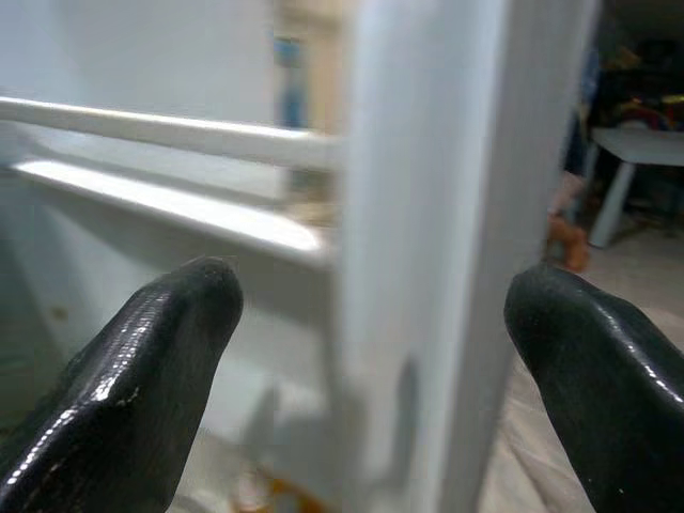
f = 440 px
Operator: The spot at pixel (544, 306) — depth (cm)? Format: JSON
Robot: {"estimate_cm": 8.6}
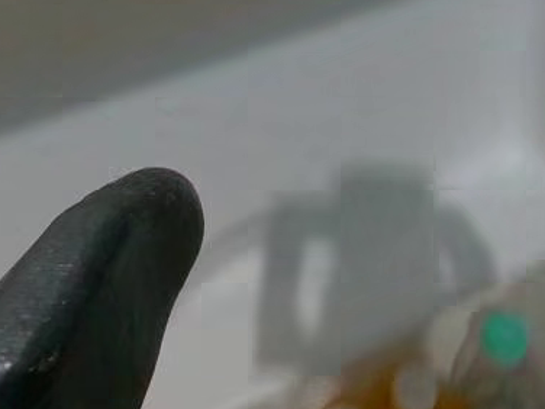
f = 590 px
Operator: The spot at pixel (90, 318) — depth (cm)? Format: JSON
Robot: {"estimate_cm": 6.8}
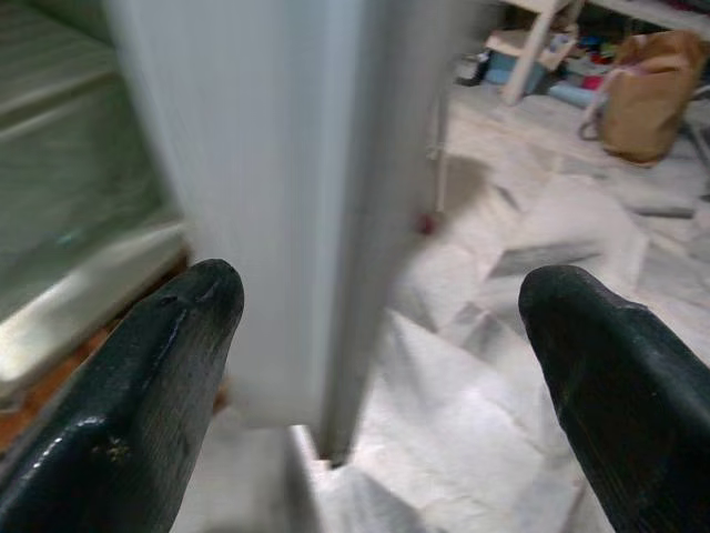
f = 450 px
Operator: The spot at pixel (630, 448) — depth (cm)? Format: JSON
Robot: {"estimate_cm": 6.6}
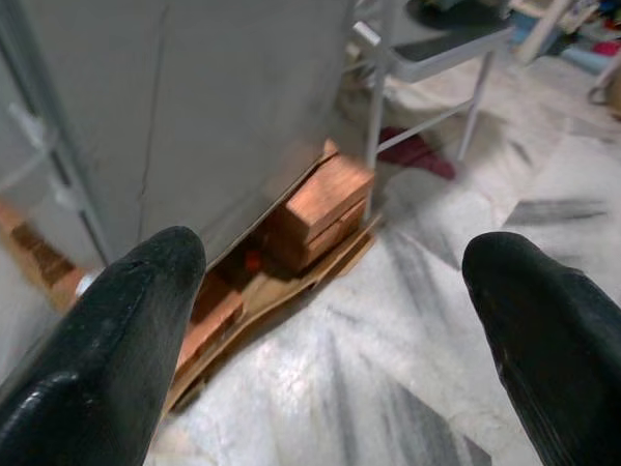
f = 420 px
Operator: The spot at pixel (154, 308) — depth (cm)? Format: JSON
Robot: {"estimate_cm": 7.1}
